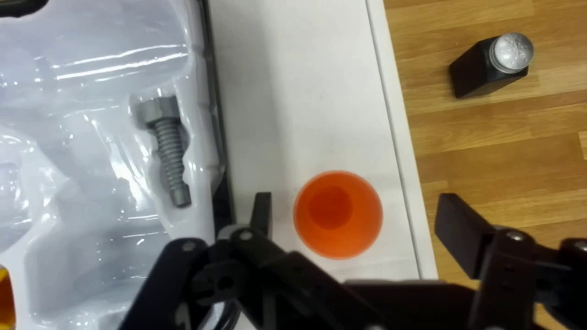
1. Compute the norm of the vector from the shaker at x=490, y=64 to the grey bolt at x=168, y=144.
About 0.247m, straight-line.
